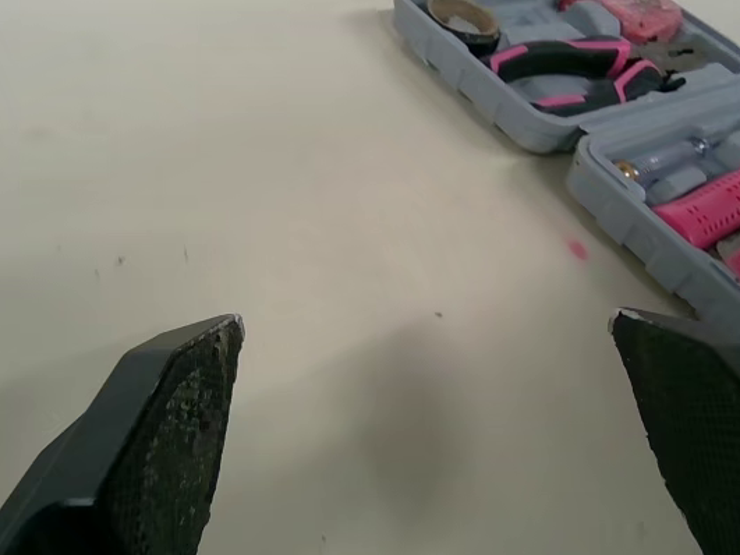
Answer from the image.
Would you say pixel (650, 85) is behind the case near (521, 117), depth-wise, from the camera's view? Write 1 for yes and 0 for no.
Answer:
1
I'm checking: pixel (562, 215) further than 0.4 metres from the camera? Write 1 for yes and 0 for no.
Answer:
0
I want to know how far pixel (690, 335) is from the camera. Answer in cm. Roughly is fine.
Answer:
about 8 centimetres
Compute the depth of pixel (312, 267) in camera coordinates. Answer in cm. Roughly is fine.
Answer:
about 16 centimetres
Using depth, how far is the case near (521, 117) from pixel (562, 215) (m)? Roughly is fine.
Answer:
about 0.04 metres
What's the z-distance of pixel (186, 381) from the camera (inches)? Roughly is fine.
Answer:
about 3 inches
